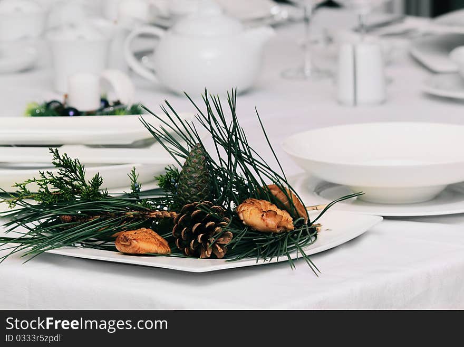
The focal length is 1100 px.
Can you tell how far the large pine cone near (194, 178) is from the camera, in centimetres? 89.6
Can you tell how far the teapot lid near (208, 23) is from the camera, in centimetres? 162.8
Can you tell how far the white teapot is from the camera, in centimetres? 160.6
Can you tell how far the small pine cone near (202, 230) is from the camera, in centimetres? 87.4
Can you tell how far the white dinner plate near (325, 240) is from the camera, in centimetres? 90.9
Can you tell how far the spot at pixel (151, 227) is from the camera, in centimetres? 91.0
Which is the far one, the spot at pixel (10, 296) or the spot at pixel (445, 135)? spot at pixel (445, 135)
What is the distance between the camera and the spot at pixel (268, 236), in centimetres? 87.5
